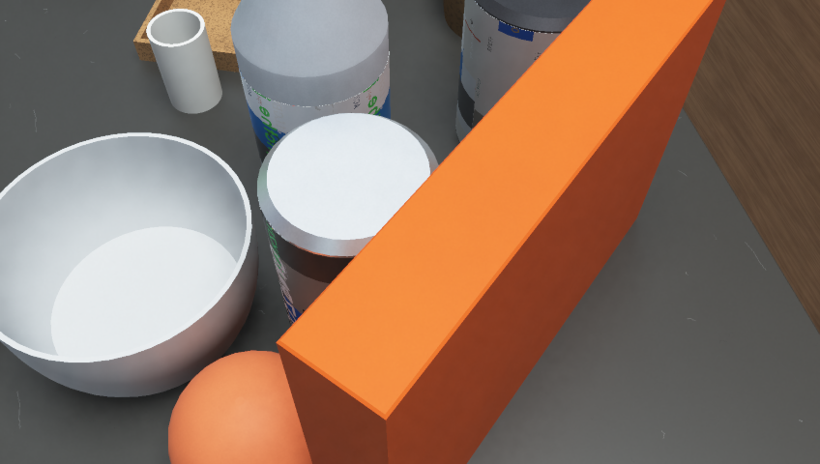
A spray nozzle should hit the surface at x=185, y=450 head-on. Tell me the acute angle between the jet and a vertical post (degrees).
~50 degrees
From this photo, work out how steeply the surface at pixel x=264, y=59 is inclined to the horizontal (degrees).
~58 degrees
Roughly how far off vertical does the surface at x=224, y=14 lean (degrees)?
~90 degrees
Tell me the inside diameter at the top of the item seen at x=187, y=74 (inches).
~1.1 inches
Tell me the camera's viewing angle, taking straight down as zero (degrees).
~35 degrees
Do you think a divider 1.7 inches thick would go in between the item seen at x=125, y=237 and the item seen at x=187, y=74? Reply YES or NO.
YES
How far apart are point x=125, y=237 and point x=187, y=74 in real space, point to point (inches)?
~3.9 inches
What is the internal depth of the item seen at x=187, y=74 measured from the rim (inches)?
~1.7 inches
